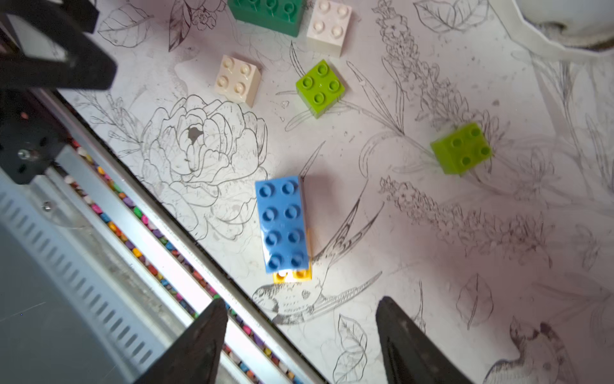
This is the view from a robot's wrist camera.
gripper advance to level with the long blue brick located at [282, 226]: 6.2 centimetres
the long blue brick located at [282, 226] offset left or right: left by 1.4 centimetres
